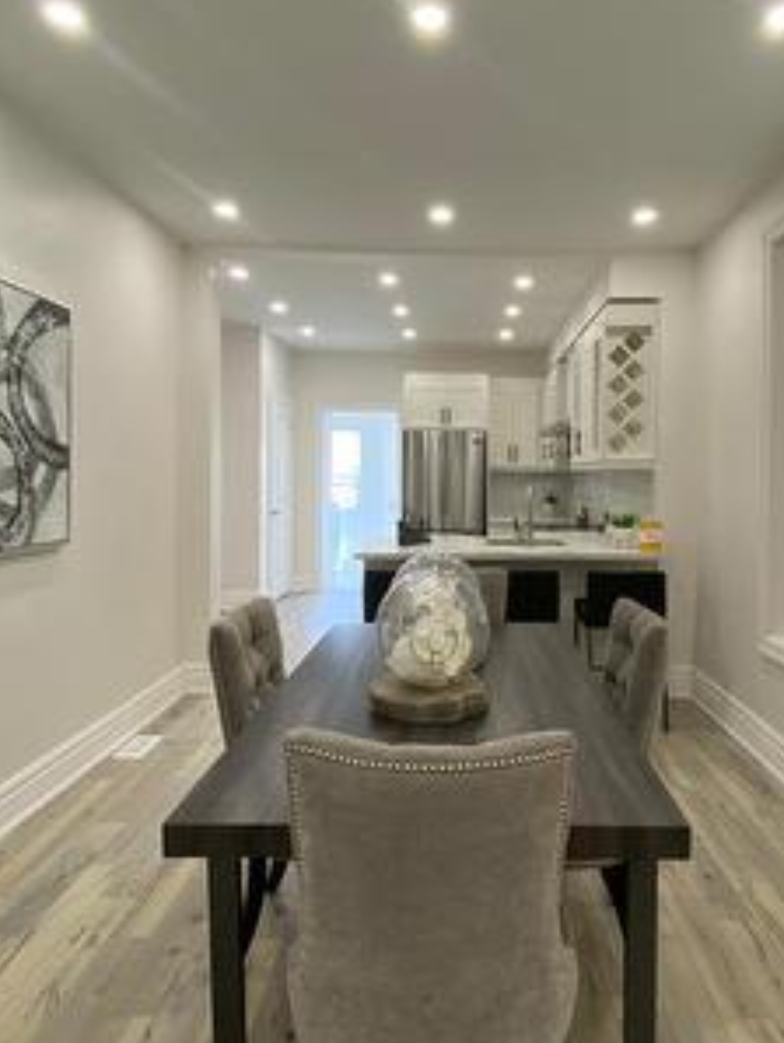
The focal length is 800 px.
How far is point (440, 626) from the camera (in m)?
1.996
